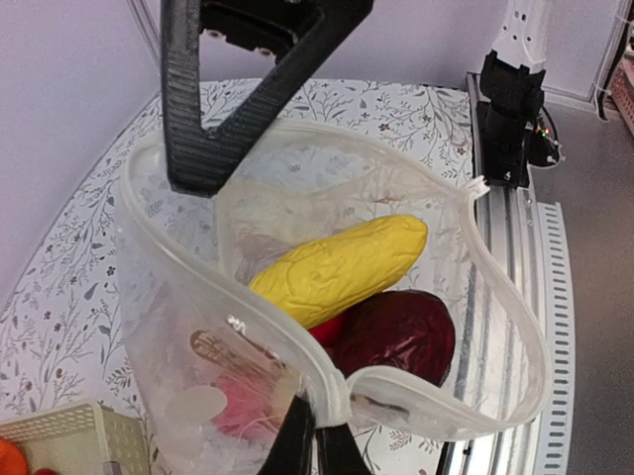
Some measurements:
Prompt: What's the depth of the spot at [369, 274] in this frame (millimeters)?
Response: 178

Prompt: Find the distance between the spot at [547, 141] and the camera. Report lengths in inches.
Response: 17.7

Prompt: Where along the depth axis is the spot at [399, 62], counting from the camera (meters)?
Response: 0.600

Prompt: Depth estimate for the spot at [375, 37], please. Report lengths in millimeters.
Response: 569

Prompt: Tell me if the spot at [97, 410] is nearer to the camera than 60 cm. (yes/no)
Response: Yes

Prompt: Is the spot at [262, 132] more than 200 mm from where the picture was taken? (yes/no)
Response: No

